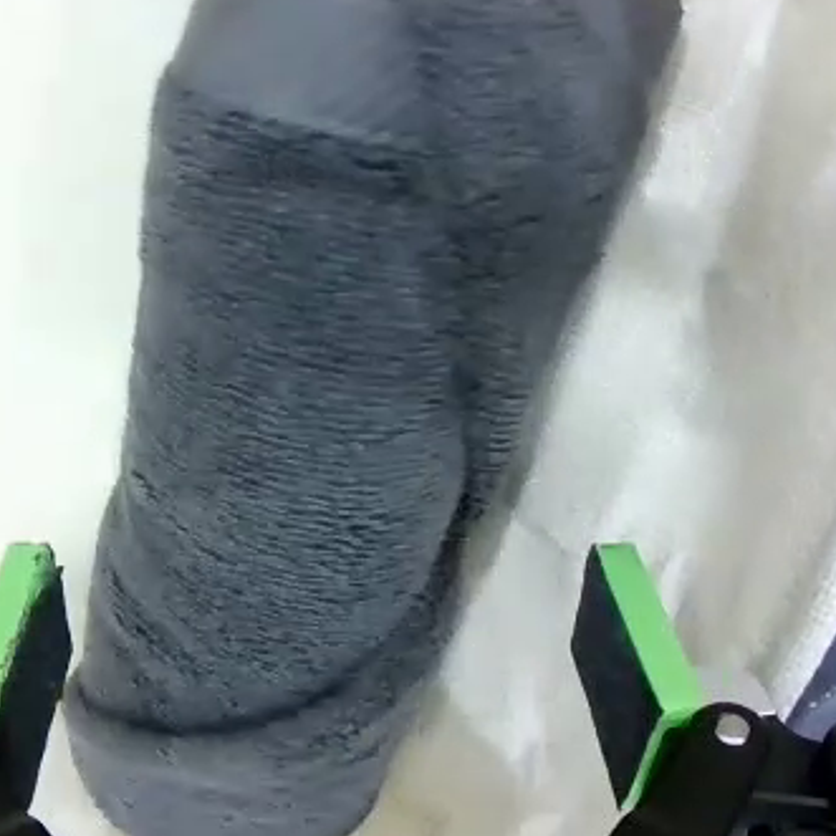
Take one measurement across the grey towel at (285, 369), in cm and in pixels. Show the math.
Actual size ≈ 6.5 cm
Edges: (141, 317), (513, 452)
Size in pixels = √((513 − 141)² + (452 − 317)²) = 396 px
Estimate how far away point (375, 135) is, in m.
0.116
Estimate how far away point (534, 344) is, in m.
0.142
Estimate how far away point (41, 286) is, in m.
0.209
